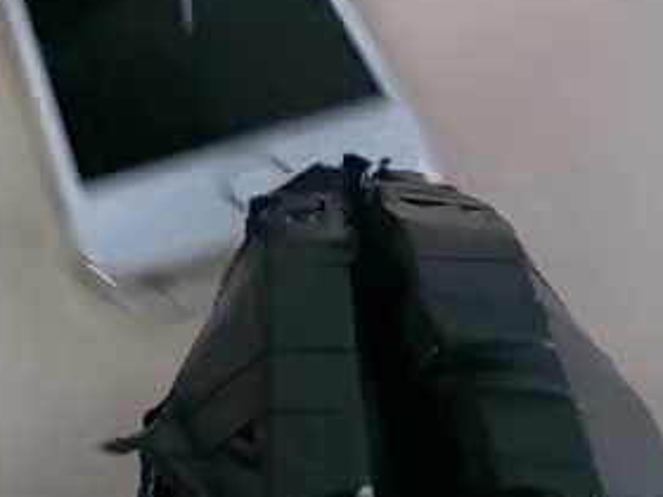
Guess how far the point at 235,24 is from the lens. Roughly 158 millimetres.
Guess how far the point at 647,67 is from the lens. Roughly 163 millimetres.
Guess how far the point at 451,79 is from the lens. Roughly 159 millimetres.
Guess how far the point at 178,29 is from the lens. Roughly 156 millimetres.
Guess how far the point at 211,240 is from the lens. Roughly 142 millimetres.
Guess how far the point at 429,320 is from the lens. Roughly 68 millimetres.
